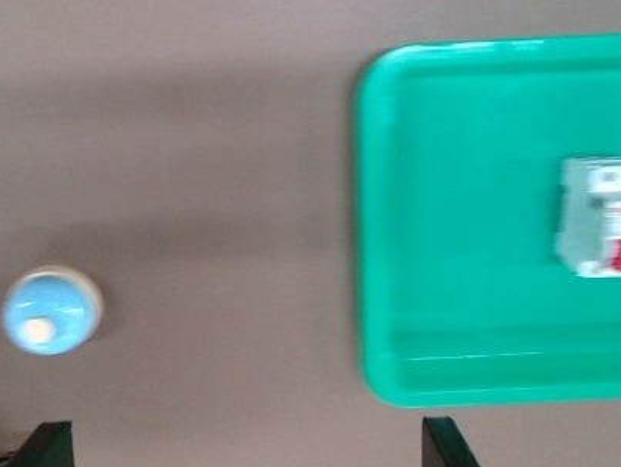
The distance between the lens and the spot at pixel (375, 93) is 387 millimeters.
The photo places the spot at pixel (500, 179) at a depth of 428 millimeters.
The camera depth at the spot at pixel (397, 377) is 460 millimeters.
